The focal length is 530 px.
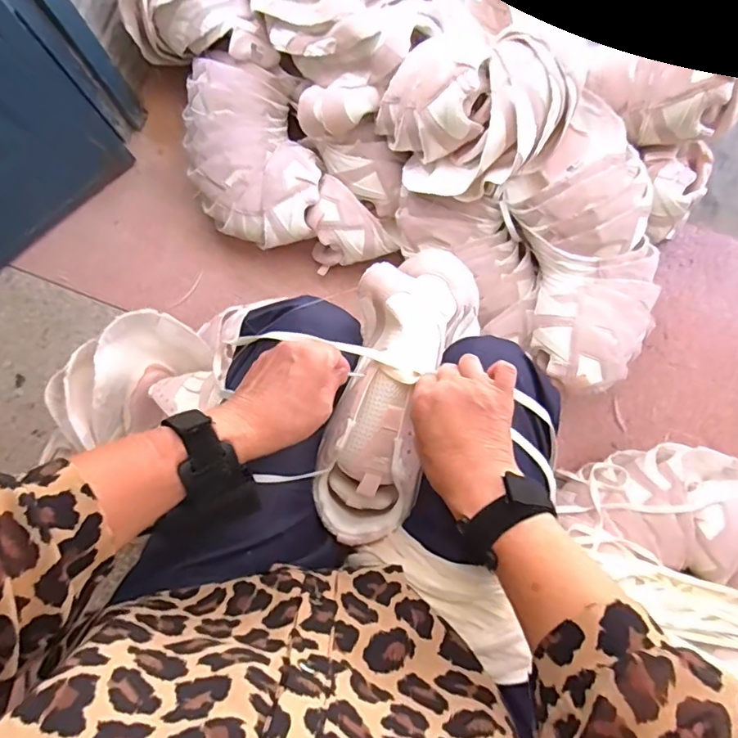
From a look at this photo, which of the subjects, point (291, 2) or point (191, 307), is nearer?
point (291, 2)

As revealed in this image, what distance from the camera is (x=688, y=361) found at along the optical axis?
886 mm

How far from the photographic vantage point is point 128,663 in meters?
0.24

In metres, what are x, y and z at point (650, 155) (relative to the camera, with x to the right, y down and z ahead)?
(0.412, -0.314, 0.773)

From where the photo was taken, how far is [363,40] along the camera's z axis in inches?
29.28

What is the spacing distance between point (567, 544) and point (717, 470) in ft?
2.15

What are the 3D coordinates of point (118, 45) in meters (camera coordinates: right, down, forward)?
(-0.437, -0.564, 0.918)

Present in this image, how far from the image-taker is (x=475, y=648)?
38.4 cm

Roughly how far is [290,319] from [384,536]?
0.21 metres

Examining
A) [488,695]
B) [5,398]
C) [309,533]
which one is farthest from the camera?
[5,398]

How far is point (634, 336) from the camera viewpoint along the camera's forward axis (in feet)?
2.36

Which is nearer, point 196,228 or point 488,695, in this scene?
point 488,695

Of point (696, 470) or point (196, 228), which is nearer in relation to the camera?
point (696, 470)

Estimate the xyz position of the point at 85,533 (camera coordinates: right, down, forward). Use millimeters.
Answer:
(-149, 86, 277)

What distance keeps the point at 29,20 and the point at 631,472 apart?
1.03m

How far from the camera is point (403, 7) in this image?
0.80 m

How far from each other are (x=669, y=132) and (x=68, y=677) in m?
0.86

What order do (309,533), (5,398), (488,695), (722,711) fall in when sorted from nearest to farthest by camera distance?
(722,711)
(488,695)
(309,533)
(5,398)

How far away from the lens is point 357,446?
1.464ft

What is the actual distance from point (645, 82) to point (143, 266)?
835 mm

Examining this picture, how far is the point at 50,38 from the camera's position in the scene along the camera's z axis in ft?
2.46

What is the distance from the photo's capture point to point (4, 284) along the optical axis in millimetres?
937

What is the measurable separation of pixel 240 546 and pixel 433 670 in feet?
0.58
